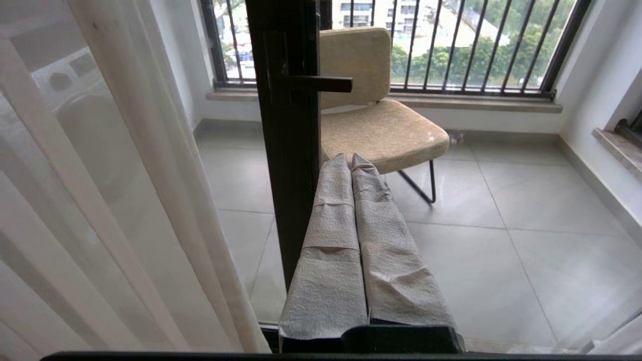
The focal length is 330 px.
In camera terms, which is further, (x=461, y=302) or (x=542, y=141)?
(x=542, y=141)

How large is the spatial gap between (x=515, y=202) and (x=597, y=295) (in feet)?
1.70

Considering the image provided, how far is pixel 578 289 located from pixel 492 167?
75.2 cm

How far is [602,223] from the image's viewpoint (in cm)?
154.1

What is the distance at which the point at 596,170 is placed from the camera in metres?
1.66

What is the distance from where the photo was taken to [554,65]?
183.2 centimetres

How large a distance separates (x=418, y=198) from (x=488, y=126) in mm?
723

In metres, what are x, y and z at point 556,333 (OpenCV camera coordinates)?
(0.838, 0.520, 1.195)

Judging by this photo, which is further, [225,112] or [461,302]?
[225,112]

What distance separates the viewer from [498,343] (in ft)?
3.85

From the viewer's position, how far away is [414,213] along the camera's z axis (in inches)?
64.42

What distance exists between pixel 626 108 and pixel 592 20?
0.47 meters

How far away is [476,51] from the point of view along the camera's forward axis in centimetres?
183.0

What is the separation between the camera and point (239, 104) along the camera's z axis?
204.0 centimetres

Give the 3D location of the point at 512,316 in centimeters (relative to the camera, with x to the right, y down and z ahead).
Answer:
(70.9, 47.9, 124.2)

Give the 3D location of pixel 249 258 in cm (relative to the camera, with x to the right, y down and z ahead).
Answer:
(-32.5, 30.0, 142.9)

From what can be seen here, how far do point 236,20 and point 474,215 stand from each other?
1640 millimetres

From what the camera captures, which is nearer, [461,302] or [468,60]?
[461,302]

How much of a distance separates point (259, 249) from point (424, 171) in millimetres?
1010

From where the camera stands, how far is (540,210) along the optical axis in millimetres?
1618

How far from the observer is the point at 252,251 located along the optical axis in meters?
1.46
